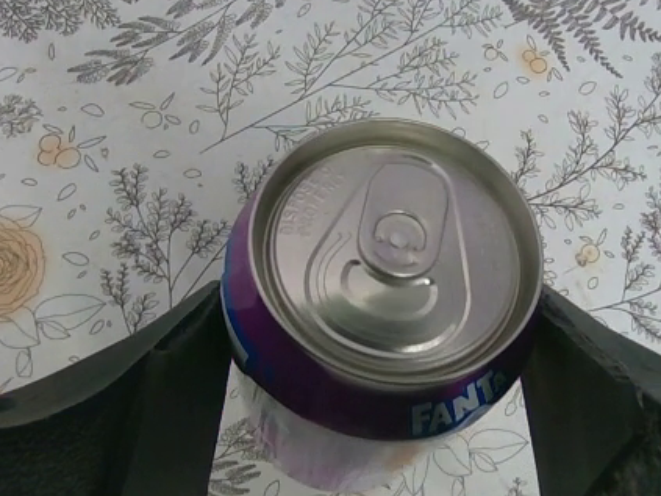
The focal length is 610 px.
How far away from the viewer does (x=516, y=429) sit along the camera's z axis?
0.255 m

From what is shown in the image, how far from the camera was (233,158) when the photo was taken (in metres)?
0.264

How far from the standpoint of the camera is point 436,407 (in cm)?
10.3

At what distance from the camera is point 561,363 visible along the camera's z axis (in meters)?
0.114

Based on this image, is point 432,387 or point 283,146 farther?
point 283,146

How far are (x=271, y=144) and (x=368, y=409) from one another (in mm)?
182

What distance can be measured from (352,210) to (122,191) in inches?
6.75

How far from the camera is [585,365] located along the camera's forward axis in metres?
0.100

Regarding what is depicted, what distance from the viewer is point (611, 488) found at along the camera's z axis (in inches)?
3.57

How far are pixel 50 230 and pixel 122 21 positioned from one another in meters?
0.096

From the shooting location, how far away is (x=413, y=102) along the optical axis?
10.91 inches

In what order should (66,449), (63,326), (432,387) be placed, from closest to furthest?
(66,449), (432,387), (63,326)

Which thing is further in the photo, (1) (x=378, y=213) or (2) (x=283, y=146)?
(2) (x=283, y=146)

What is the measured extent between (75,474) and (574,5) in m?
0.305

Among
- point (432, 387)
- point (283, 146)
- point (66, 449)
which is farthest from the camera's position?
point (283, 146)

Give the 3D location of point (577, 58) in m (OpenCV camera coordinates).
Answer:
(0.122, -0.094, 0.290)

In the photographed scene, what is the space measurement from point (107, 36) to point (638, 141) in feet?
0.822

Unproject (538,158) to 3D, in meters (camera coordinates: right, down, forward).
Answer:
(0.097, -0.042, 0.278)

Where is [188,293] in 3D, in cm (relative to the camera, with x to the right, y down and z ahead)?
(-5.7, 1.8, 25.3)

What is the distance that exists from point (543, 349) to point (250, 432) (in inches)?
5.89

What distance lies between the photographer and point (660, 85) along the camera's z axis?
29.2cm

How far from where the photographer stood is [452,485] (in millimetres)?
248

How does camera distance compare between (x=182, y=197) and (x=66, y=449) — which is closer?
(x=66, y=449)
